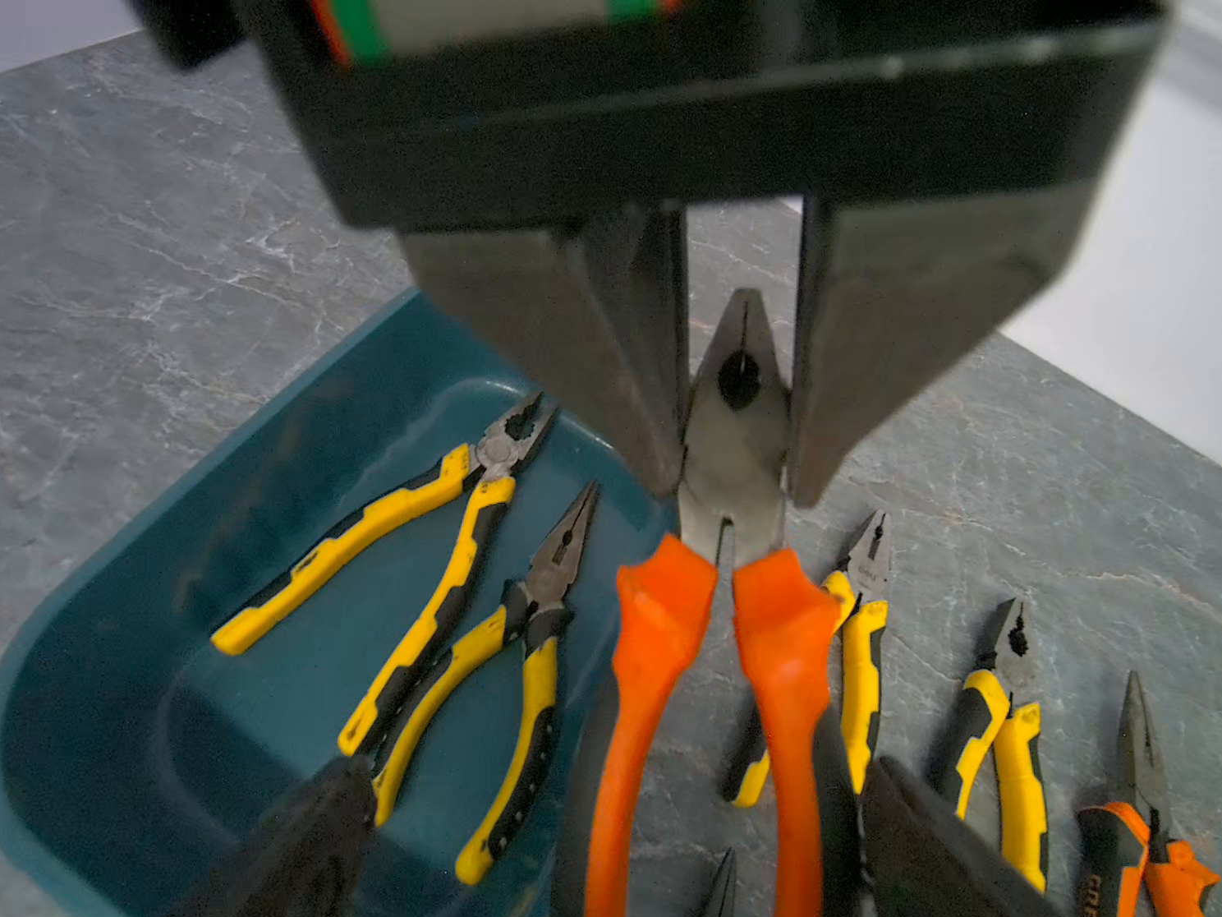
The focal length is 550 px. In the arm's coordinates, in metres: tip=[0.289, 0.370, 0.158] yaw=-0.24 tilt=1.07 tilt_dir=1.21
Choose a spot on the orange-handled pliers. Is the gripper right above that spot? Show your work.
Orange-handled pliers: pixel (590, 885)
Spot straight below the gripper: (611, 794)
Offset right in the image ≈ -0.004 m
Offset up in the image ≈ -0.012 m
Image right, in the arm's axes = (cos(yaw), sin(yaw)) = (cos(-0.24), sin(-0.24)) = (0.971, -0.238)
Image up, in the arm's axes = (-sin(yaw), cos(yaw)) = (0.238, 0.971)
Move = offset right * image right + offset up * image up = -0.004 * (0.971, -0.238) + (-0.012) * (0.238, 0.971) = (-0.007, -0.011) m
Target = tip + move = (0.289, 0.370) + (-0.007, -0.011) = (0.282, 0.359) m
Distance to move = sqrt((-0.007)^2 + (-0.011)^2) = 0.013 m
Lined up (within 0.02 m)? 0.013 < 0.02, so yes
